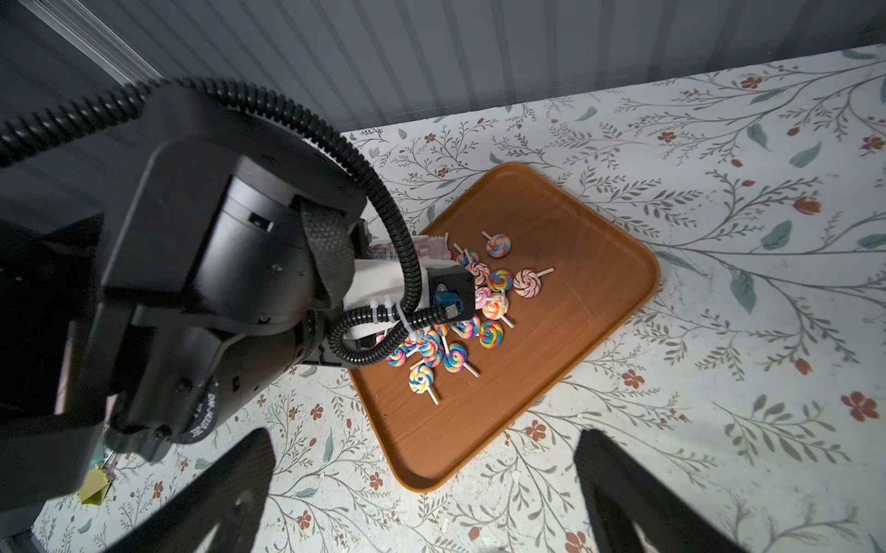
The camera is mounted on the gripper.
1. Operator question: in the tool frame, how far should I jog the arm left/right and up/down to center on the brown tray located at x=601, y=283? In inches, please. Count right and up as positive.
+6.3, -2.1
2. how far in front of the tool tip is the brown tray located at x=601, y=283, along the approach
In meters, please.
0.198
